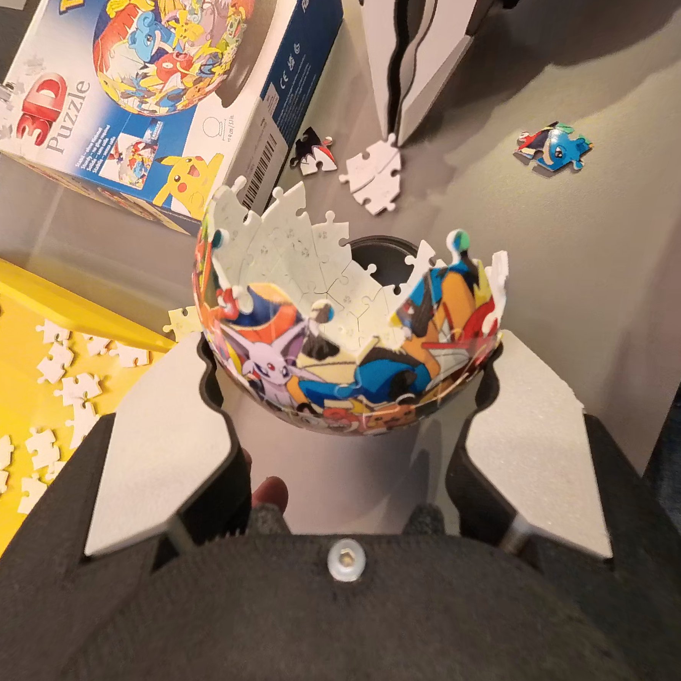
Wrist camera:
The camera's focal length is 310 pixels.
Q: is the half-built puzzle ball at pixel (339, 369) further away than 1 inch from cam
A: yes
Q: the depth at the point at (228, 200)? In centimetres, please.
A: 11.5 centimetres
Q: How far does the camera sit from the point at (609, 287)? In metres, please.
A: 0.174 metres
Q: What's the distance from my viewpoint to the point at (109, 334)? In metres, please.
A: 0.150 metres
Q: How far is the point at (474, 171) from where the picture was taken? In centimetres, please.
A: 19.9 centimetres
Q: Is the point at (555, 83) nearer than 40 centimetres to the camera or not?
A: yes
